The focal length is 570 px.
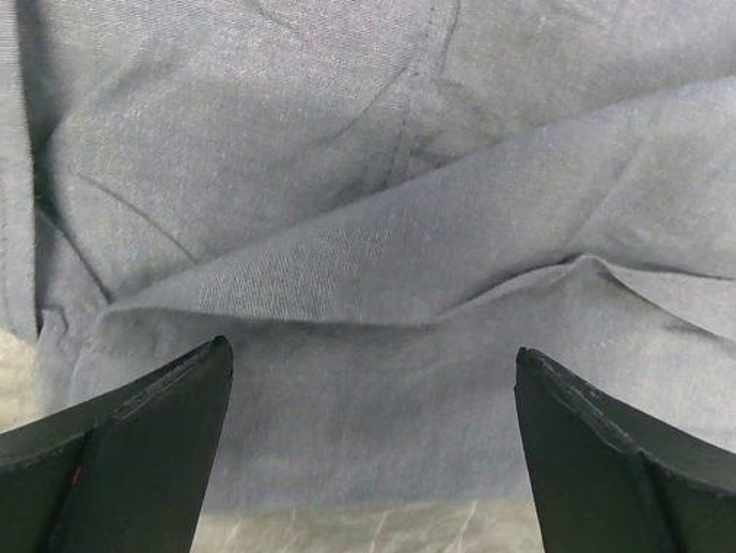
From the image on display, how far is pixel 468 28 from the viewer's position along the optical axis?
0.147 metres

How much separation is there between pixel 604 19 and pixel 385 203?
3.32 inches

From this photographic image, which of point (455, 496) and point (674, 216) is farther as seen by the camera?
point (455, 496)

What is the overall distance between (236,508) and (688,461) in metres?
0.135

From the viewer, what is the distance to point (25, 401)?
163 mm

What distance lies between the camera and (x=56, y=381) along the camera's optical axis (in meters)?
0.148

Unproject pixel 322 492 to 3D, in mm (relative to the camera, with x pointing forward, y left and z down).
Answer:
(178, 14, 68)

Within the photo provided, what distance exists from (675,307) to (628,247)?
3.3 cm

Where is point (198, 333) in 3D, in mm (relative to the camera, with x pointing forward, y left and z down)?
(157, 46, 16)

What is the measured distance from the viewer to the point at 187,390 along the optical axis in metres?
0.121

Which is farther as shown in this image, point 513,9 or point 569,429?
point 513,9

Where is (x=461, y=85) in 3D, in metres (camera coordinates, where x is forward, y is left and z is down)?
(0.150, -0.025, -0.050)

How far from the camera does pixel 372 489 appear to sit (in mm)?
184

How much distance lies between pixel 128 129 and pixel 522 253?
0.108 meters

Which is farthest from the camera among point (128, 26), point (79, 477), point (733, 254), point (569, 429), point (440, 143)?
point (733, 254)

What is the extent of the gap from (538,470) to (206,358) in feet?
0.262

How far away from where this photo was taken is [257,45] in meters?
0.137

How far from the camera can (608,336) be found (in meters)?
0.189

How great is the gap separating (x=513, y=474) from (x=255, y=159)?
0.137 metres

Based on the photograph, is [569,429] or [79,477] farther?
[569,429]

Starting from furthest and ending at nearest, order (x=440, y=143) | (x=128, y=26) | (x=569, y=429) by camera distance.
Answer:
(x=440, y=143) > (x=128, y=26) > (x=569, y=429)

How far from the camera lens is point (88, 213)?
0.144 metres

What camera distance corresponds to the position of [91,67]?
0.133 metres
